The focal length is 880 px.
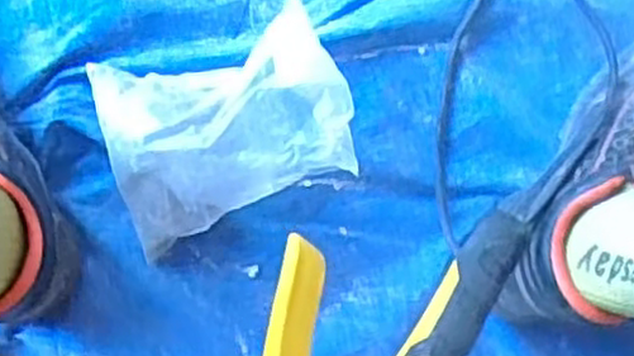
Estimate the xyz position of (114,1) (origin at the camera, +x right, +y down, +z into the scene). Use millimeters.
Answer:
(-144, -125, 622)

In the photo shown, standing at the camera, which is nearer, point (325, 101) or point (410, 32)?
point (325, 101)

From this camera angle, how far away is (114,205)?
2.134 feet

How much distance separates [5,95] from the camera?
24.78 inches

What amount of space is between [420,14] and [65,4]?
0.264 m

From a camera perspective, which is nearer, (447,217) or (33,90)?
(33,90)

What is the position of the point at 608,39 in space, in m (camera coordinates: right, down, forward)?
(0.231, -0.110, 0.719)

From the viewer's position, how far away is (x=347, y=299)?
69.8 cm

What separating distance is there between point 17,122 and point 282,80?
19.7cm

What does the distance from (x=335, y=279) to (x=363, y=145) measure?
0.354 ft

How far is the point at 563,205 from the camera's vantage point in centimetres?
61.2

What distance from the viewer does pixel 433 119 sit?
0.699 m

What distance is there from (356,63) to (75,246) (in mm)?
253

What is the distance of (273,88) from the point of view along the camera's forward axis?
605mm

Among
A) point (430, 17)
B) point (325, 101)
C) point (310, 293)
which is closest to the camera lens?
point (310, 293)

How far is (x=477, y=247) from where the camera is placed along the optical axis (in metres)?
0.345

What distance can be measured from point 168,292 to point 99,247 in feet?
0.205

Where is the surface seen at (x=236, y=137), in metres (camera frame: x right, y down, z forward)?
(-0.056, -0.028, 0.612)

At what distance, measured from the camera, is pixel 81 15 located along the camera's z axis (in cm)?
62.2

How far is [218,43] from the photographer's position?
25.58 inches

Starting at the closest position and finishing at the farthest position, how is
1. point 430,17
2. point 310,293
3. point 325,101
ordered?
point 310,293
point 325,101
point 430,17

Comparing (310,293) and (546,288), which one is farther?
(546,288)

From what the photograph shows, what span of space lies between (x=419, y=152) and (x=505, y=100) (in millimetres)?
82
